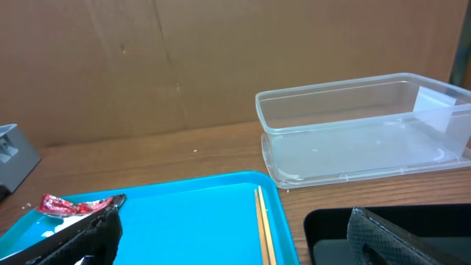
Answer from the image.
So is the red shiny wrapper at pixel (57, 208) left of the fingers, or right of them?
Left.

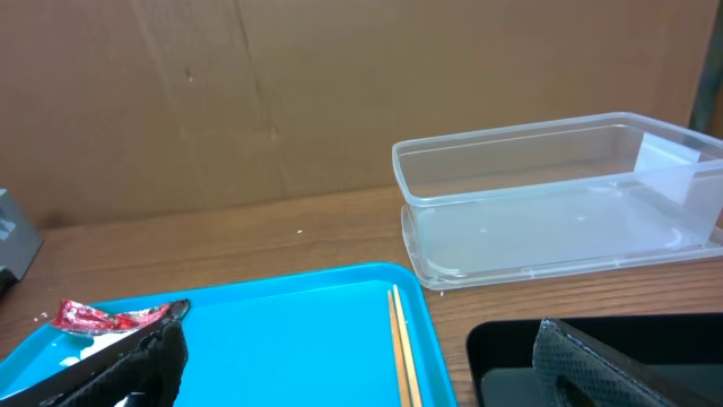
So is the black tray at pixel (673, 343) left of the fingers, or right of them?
Right.

